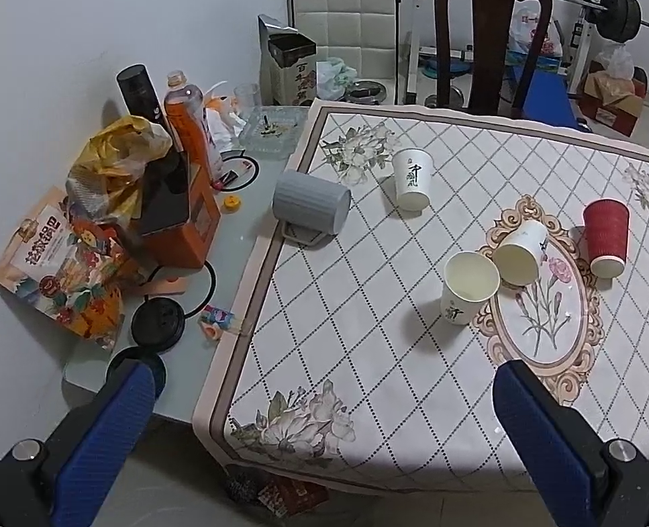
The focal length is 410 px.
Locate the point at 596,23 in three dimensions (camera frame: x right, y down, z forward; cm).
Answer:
(146.6, -125.5, 156.0)

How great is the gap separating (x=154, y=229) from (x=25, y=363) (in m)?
0.283

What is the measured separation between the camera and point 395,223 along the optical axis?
2.124ft

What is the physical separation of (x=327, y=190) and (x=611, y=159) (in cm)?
63.6

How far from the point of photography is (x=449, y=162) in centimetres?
72.3

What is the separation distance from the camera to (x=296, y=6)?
130.8 centimetres

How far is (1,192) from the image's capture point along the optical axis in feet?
1.310

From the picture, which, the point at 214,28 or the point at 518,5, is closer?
the point at 214,28

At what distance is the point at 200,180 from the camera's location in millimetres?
592

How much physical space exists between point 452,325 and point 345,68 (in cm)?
115.1

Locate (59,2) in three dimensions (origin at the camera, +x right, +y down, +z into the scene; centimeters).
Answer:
(-37.5, -36.1, 40.2)

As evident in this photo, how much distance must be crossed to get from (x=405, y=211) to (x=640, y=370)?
458 mm

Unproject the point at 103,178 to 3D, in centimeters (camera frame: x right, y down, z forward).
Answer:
(-33.3, -12.5, 54.9)

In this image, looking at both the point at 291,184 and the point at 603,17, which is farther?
the point at 603,17

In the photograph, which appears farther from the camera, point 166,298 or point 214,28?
point 214,28

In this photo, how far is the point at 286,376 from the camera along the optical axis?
51.2 cm

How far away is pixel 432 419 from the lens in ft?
1.527

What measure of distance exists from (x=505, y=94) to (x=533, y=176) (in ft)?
3.981

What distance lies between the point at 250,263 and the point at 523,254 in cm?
39.9

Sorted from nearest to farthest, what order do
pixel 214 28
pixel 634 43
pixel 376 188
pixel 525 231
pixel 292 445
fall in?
pixel 292 445 → pixel 525 231 → pixel 376 188 → pixel 214 28 → pixel 634 43

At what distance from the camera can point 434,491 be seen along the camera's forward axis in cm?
49.7

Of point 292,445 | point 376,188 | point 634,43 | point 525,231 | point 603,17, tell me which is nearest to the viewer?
point 292,445

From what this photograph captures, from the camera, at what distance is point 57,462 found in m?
0.064
